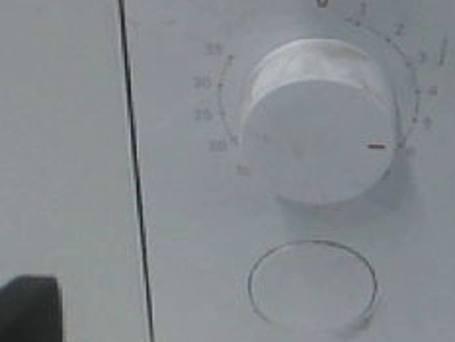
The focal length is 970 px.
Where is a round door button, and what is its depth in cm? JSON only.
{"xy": [315, 288], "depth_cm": 27.0}
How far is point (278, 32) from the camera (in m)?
0.226
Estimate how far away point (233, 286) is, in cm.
27.1
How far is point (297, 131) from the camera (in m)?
0.223
